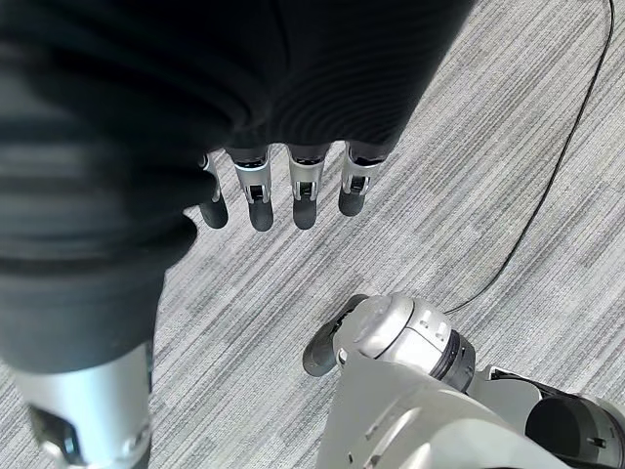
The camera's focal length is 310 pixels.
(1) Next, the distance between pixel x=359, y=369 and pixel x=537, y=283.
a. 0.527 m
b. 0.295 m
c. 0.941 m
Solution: a
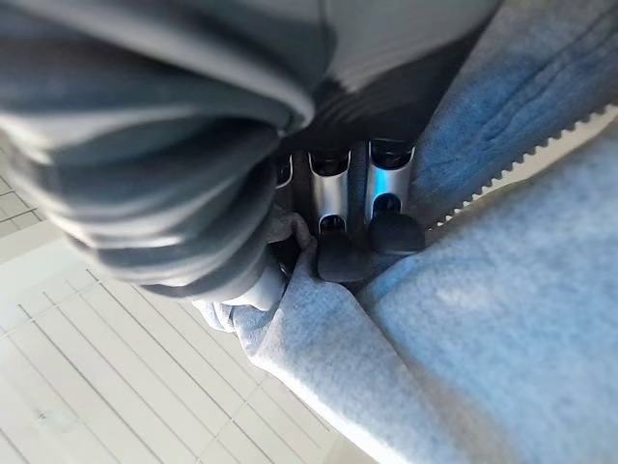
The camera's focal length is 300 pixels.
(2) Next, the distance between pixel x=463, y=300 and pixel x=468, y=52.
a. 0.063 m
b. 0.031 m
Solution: a
